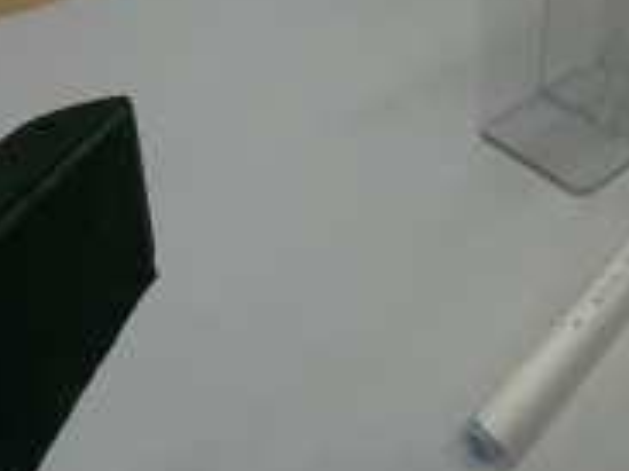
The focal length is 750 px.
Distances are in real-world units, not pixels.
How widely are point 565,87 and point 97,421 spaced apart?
0.19m

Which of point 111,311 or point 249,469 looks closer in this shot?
point 111,311

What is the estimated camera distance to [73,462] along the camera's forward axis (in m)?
0.23

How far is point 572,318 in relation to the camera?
0.22 m

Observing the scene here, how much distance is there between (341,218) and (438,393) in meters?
0.08

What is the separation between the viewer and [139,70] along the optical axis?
375 mm

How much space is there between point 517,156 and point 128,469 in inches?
7.08

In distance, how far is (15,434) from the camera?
77 mm

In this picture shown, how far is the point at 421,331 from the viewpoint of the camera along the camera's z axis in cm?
24.0

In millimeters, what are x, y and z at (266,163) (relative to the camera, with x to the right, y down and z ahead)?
(-19, -30, 311)

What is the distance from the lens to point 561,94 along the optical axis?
25.7 centimetres

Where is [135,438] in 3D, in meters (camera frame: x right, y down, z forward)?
(-0.049, 0.057, 0.228)

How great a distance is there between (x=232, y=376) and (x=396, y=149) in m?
0.12

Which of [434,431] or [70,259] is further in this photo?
[434,431]

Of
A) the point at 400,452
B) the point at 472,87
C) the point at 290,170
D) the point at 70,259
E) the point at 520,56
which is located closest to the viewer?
the point at 70,259

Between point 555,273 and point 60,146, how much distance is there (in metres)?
0.20

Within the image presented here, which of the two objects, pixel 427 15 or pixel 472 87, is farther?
pixel 427 15

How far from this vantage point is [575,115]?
0.26 metres

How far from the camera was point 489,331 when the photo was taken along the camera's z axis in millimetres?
236

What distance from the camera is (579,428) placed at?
20.8cm

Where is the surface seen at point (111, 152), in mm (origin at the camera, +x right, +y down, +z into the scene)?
(-23, -10, 90)

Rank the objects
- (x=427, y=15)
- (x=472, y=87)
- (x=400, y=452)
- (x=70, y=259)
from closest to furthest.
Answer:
1. (x=70, y=259)
2. (x=400, y=452)
3. (x=472, y=87)
4. (x=427, y=15)

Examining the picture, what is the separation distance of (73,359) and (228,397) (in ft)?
0.50
